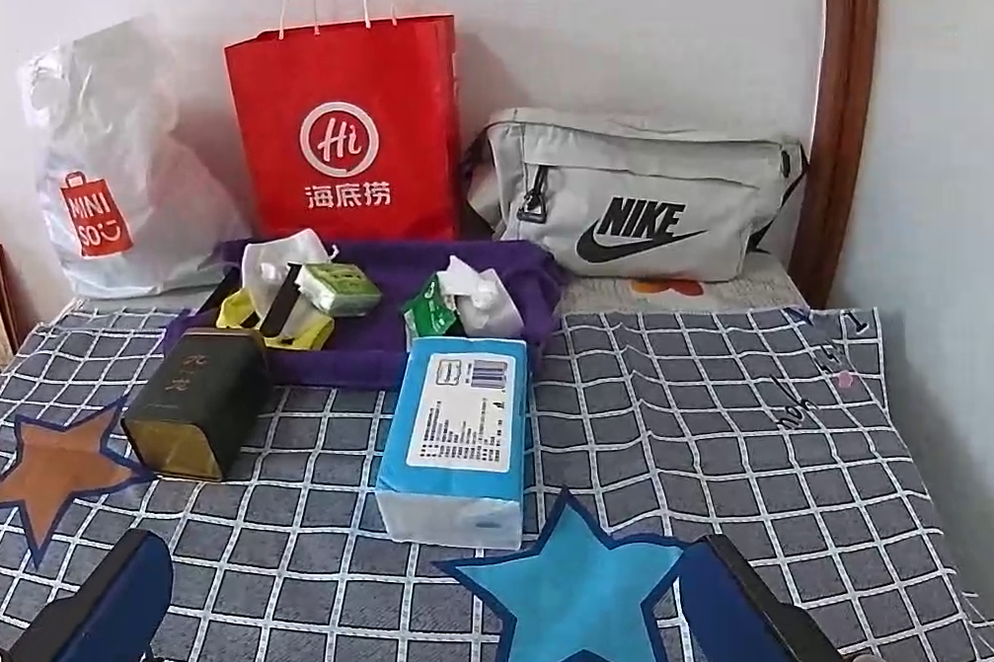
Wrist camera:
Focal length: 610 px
From this vantage point, how far off is the green packet @ (427,312) (centimeters)? Roughly is fine.
55cm

From this vantage point, how far off is the blue tissue pack @ (450,481) (centimeters)? Roughly is fine.
36cm

I'm wondering whether the blue tissue pack @ (450,481) is less wide than 4cm. Answer yes or no.
no

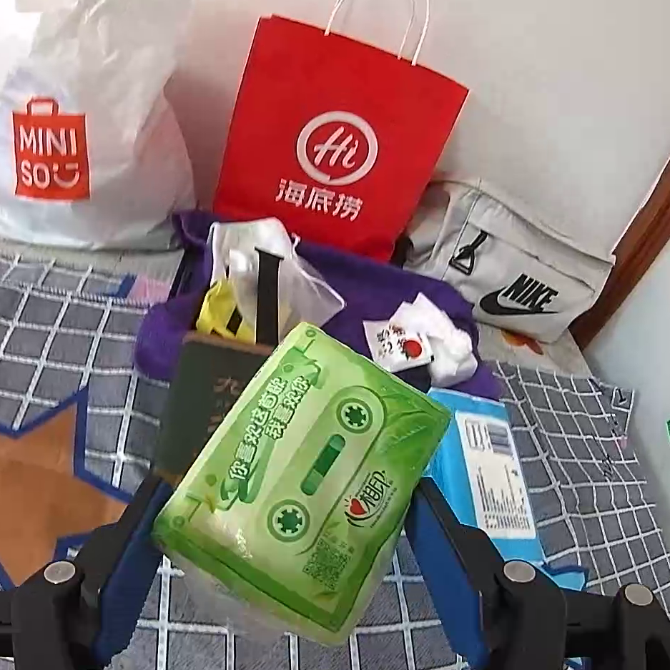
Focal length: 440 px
From this vantage point, how far off is the green tissue pack @ (289,506) (centimeters)? Roughly is fine.
10cm

From this vantage point, how far off is the grey Nike pouch @ (528,277) (centimeters)? Roughly is fine.
52cm

I'm wondering whether the green tissue pack @ (289,506) is less wide than 13cm. Answer yes or no.
yes

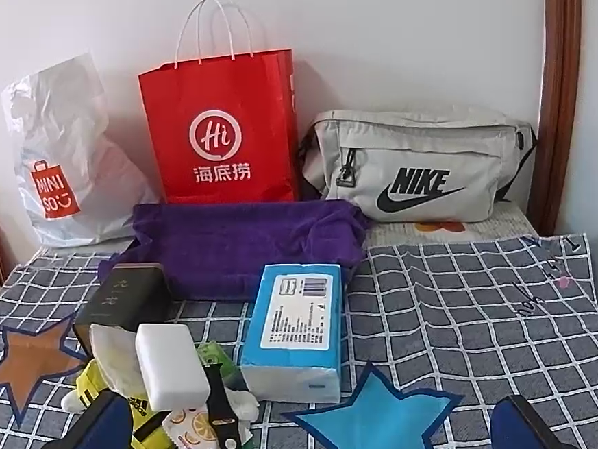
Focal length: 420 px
From this vantage point, how far off is the blue tissue pack @ (290,360) (centimeters)? Roughly is fine.
37cm

From this vantage point, how far off is the blue star @ (373,434) (centimeters)? Roughly is fine.
36cm

